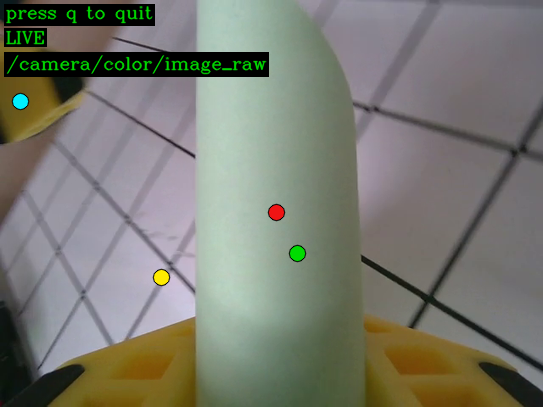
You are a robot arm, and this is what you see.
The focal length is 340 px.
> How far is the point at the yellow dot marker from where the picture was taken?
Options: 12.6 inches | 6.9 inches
12.6 inches
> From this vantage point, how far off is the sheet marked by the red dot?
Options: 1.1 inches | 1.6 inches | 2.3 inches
2.3 inches
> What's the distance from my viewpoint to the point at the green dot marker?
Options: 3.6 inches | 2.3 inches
2.3 inches
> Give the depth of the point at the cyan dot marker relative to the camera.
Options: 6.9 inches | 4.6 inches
6.9 inches
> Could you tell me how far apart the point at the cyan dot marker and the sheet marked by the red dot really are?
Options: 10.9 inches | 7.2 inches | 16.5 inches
7.2 inches
